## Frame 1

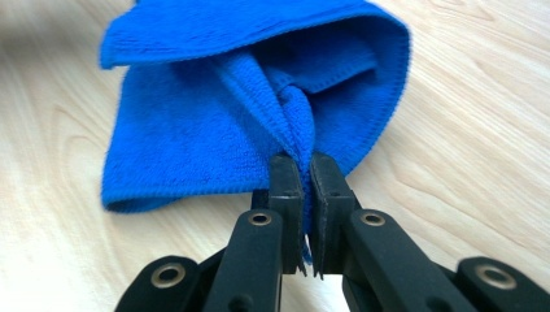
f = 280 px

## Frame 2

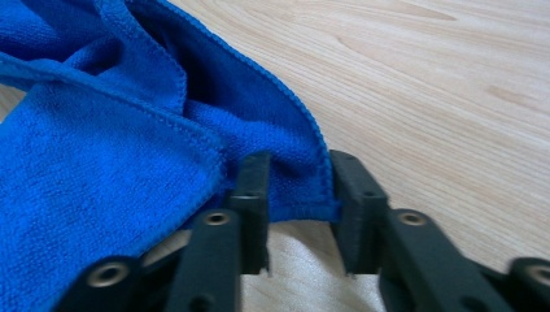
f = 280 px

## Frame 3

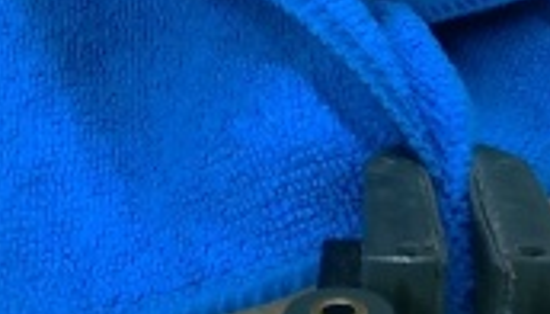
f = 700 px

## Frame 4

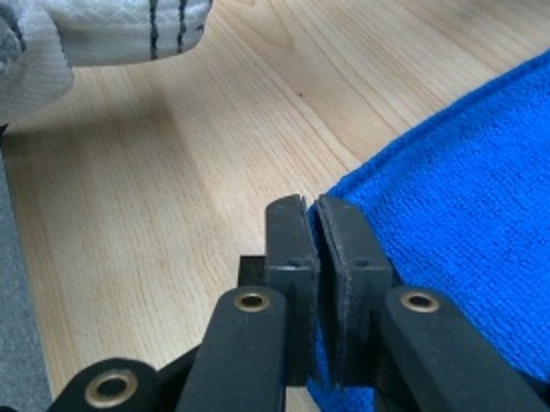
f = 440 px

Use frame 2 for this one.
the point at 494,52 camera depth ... 0.159m.
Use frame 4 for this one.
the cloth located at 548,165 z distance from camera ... 0.143m.
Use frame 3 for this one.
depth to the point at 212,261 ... 0.101m.
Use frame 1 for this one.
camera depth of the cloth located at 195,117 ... 0.122m.
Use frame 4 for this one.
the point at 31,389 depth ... 0.762m.
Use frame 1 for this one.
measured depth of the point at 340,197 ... 0.073m.
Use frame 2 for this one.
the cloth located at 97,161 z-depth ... 0.144m.
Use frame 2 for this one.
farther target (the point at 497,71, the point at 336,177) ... The point at 497,71.
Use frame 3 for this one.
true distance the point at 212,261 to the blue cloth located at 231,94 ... 0.027m.
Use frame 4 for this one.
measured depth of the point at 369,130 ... 0.160m.
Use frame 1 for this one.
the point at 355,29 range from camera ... 0.137m.
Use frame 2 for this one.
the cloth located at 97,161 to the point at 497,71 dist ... 0.217m.
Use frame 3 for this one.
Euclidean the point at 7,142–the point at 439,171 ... 0.073m.
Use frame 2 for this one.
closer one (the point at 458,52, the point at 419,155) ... The point at 419,155.
